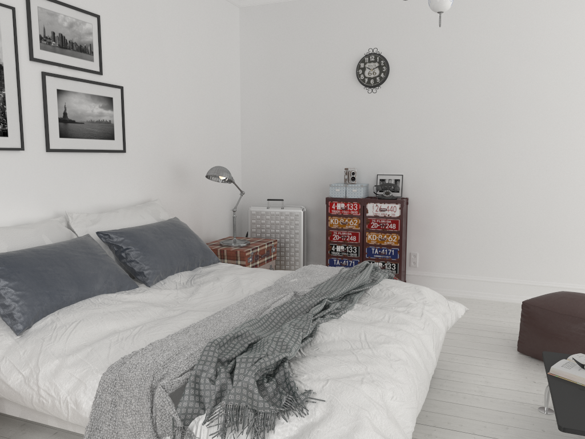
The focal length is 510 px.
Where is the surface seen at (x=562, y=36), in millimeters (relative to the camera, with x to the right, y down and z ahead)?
(2280, -1547, 4280)

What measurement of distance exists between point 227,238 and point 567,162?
3116mm

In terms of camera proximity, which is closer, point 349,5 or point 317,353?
point 317,353

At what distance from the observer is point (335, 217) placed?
16.1ft

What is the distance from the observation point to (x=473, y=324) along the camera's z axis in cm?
403

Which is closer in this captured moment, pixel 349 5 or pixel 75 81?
pixel 75 81

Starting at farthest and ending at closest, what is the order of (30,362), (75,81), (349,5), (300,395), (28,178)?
(349,5)
(75,81)
(28,178)
(30,362)
(300,395)

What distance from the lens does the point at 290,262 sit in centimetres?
517

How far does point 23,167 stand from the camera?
3.01 m

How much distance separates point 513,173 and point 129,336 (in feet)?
12.1

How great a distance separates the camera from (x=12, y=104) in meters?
2.91

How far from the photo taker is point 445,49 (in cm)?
463

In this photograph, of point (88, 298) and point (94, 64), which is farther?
point (94, 64)

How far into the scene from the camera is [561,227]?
445cm

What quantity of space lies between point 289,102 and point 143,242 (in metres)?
2.63

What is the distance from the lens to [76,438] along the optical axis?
2406mm

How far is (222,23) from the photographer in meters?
5.05

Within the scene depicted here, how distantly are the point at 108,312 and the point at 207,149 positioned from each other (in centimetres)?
267

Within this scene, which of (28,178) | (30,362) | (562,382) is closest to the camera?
(30,362)

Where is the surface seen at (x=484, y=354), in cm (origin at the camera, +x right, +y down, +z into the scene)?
(130, 91, 343)

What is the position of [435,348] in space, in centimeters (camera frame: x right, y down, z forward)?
(72, 65, 254)

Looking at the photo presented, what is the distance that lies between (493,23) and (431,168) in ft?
4.47

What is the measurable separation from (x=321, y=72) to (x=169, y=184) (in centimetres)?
193
